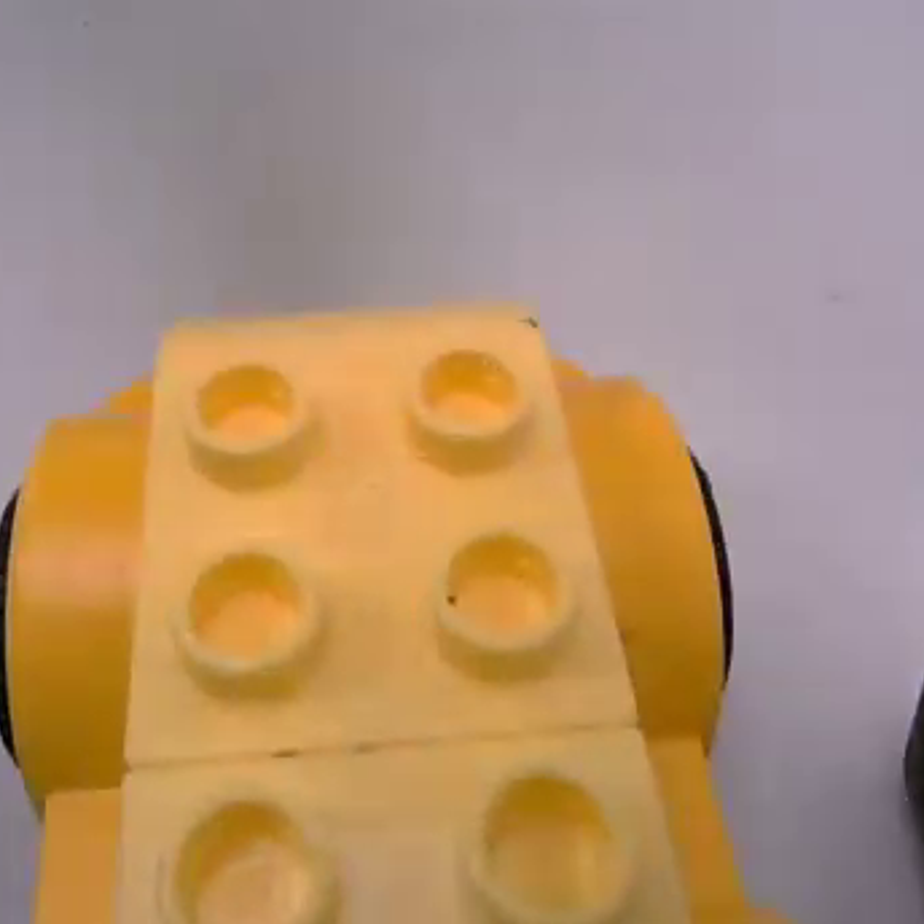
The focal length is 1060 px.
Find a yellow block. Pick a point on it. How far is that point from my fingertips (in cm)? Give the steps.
Where the fingertips would meet: at (400, 726), depth ≈ 9.5 cm
Yellow block: at (374, 570), depth ≈ 7.1 cm
Forward = object depth - fingertip depth = 7.1 - 9.5 = -2.4 cm
Right of the fingertips ≈ -0.2 cm
Down from the fingertips ≈ -1.9 cm
Total distance = sqrt(forward^2 + right^2 + down^2) = sqrt((-2.4)^2 + (-0.2)^2 + (-1.9)^2) = 3.1 cm
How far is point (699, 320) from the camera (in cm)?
14.2
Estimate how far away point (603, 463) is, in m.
0.086
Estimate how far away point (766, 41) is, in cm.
18.7
